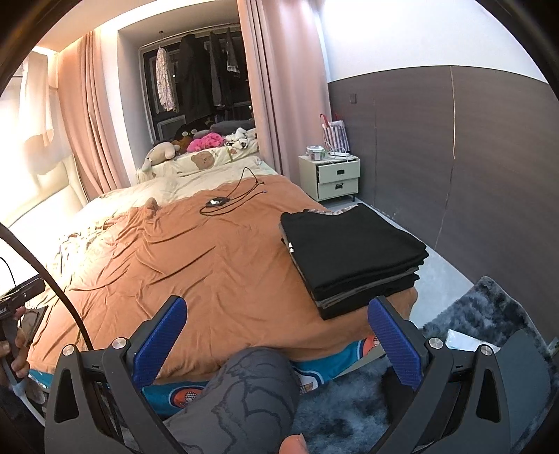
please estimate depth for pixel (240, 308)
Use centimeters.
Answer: Roughly 43.6 centimeters.
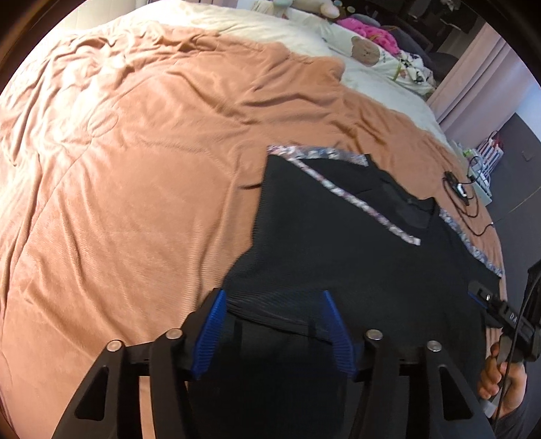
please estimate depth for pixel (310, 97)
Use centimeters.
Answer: Roughly 33.9 centimeters.
